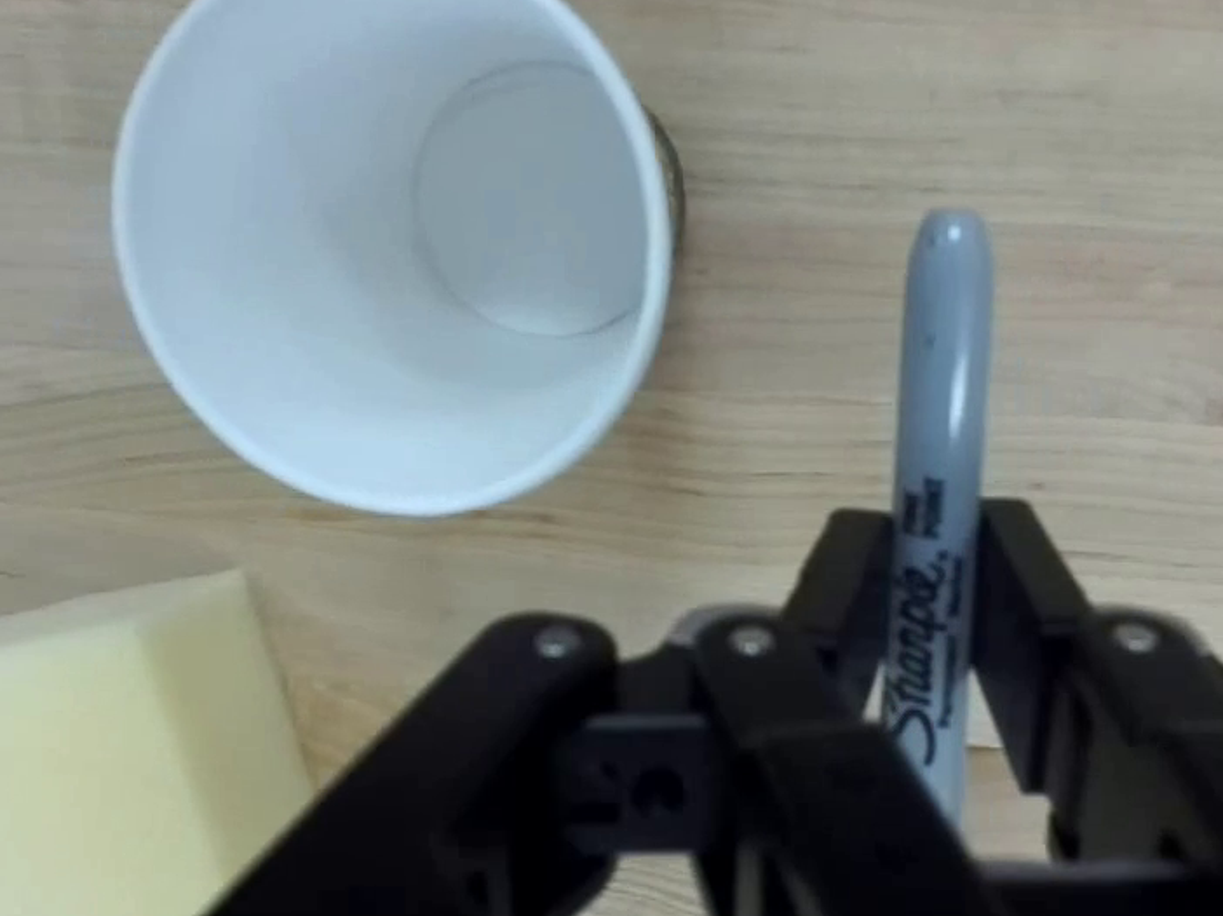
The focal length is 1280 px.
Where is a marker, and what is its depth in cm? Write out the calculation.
Position in the image: (948, 349)
Endpoints: (892, 514), (977, 519)
Apparent size = √((977 - 892)² + (519 - 514)²) = 85 px
True size ≈ 1.1 cm
Distance = focal length · true size / apparent size = 1280 · 1.1 / 85 = 16.6 cm
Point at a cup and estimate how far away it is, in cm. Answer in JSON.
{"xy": [300, 248], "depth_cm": 24.6}
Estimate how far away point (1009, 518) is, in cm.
16.2
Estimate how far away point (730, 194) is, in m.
0.293
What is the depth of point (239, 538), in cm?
33.2
